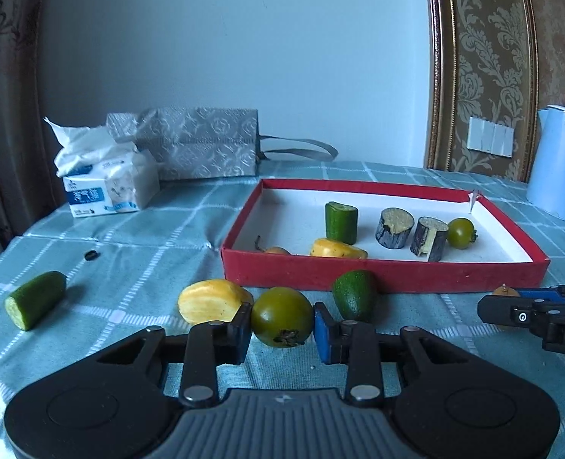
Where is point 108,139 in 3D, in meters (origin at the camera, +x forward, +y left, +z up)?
(0.342, 0.251, 0.133)

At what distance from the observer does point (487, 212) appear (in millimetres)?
316

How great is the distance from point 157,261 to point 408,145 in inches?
28.78

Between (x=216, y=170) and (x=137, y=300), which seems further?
(x=216, y=170)

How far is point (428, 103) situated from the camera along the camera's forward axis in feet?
1.993

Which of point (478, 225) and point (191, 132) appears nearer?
point (478, 225)

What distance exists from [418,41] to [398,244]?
656 millimetres

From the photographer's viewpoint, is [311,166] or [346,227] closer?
[346,227]

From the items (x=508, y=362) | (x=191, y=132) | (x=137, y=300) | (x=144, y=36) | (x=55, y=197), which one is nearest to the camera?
(x=508, y=362)

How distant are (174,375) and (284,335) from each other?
0.073m

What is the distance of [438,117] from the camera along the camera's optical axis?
600 millimetres

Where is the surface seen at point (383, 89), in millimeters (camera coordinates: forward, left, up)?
(672, -273, 382)

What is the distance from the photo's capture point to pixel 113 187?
346 millimetres

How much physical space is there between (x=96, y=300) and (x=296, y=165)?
0.453 metres

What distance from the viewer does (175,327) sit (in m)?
0.181

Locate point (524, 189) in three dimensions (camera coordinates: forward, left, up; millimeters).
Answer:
(521, -609, 110)

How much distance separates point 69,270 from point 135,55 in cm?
71.9

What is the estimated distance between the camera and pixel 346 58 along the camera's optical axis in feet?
2.110

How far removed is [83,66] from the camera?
639 millimetres

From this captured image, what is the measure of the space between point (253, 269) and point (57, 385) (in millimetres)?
172

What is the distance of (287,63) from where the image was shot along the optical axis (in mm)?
660

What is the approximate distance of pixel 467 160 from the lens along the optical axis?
651 mm

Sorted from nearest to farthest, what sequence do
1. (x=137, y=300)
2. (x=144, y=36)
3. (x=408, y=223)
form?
(x=137, y=300)
(x=408, y=223)
(x=144, y=36)
